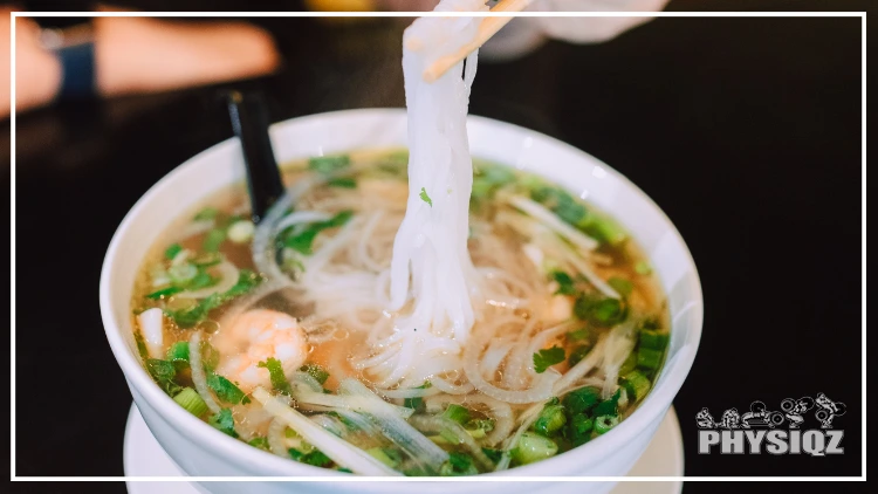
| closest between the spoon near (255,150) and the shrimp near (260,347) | the shrimp |
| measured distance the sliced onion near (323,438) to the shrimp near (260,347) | 0.049 m |
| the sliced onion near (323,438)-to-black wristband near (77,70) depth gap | 0.212 m |
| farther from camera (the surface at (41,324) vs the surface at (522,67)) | the surface at (522,67) |
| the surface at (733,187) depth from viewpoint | 0.499 m |
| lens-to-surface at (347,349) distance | 0.364 m |
